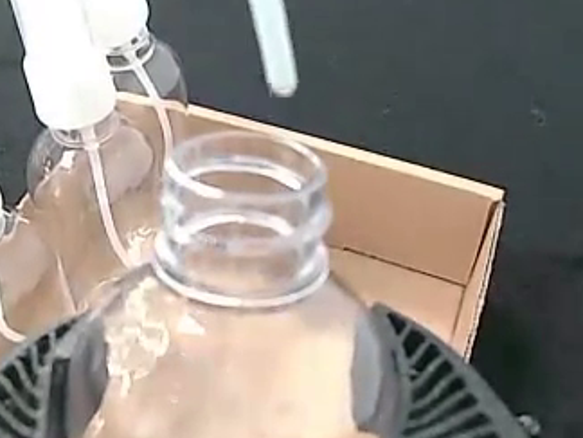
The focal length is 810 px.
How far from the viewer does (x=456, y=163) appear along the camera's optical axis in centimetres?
34.3

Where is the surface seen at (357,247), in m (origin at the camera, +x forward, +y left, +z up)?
(0.308, -0.024, -0.011)

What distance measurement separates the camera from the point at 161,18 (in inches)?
15.42

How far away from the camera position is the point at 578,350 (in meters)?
0.29

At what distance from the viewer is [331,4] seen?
403 mm

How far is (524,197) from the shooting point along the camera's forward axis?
334 millimetres

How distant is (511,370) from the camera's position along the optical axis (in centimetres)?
28.7

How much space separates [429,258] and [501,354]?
0.04m

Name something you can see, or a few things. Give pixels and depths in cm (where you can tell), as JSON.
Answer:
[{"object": "box", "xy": [416, 199], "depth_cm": 28.4}, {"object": "open bottle", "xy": [225, 379]}]

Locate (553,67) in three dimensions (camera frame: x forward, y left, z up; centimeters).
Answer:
(38.0, -11.6, 6.8)

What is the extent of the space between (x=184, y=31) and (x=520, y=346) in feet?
0.68

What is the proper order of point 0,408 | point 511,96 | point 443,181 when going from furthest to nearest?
1. point 511,96
2. point 443,181
3. point 0,408

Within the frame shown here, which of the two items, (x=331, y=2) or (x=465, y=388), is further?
(x=331, y=2)

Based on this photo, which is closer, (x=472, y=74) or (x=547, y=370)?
(x=547, y=370)

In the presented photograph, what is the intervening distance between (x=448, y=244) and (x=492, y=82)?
0.11m

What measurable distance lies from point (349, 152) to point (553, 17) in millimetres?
172

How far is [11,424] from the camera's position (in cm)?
9.5

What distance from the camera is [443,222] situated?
0.937ft
